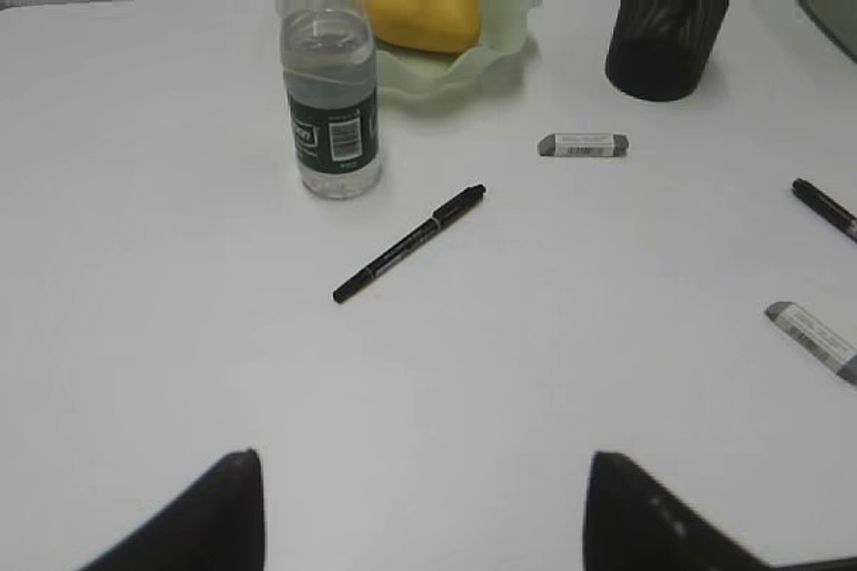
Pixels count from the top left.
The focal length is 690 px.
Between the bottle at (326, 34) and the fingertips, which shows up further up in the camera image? the bottle at (326, 34)
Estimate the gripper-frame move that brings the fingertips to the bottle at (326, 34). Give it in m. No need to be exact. left by 0.05 m; up by 0.08 m; forward by 0.35 m
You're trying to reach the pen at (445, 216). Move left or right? right
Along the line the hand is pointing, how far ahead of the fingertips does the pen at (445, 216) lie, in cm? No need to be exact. ~37 cm
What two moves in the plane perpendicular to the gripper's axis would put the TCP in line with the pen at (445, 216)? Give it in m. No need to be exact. right by 0.02 m; down by 0.03 m
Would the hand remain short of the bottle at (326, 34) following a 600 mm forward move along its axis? no
